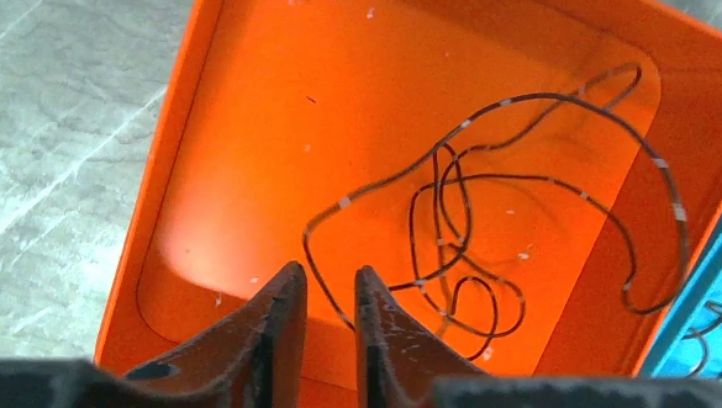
The scene depth at the surface at [673, 233] is 7.8 inches.
The surface at [425, 218] lies at roughly 9.0 inches from the camera.
Between the surface at [673, 233] and the surface at [170, 154], the distance is 7.4 inches.
